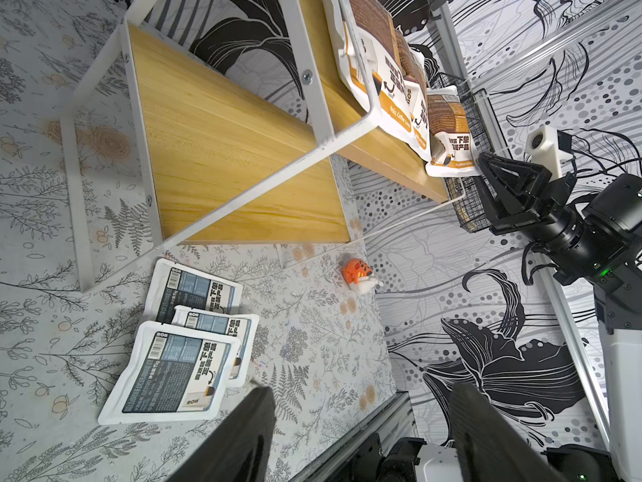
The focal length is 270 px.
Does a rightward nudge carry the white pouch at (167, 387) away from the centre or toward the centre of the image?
Toward the centre
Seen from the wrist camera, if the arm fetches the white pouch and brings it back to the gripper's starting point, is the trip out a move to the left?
Yes
